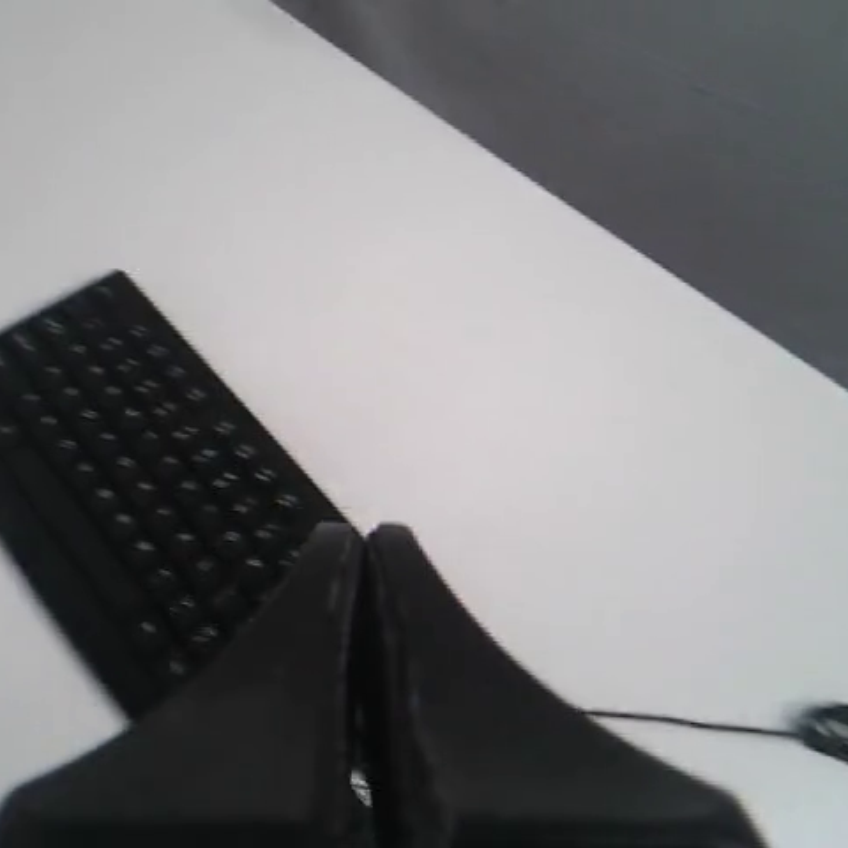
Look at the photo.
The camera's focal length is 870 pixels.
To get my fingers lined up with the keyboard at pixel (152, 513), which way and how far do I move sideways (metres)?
Just about 0.102 metres left.
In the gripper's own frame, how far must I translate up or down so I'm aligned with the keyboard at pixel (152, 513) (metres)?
Move the gripper 0.148 metres down.
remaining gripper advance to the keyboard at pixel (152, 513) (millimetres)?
Approx. 306 millimetres.
